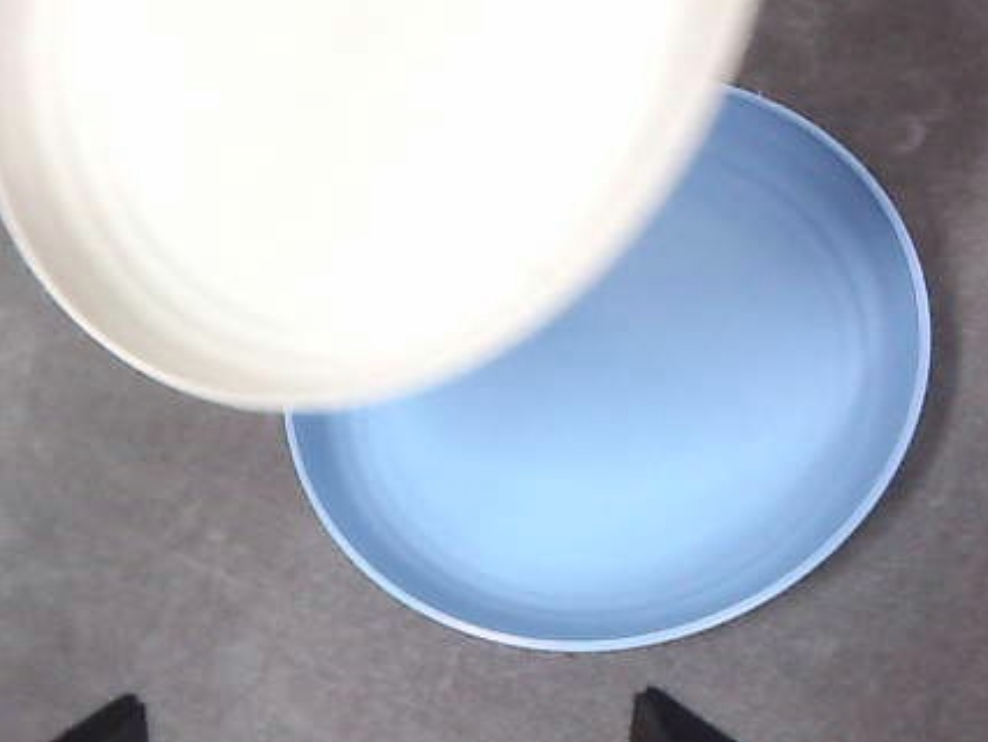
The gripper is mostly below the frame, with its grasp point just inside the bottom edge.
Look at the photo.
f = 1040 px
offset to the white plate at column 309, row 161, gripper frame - left by 2cm / up by 5cm / forward by 19cm
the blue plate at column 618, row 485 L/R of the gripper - right
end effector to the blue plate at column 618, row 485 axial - 20cm
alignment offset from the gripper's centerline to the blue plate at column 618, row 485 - right by 7cm / down by 5cm
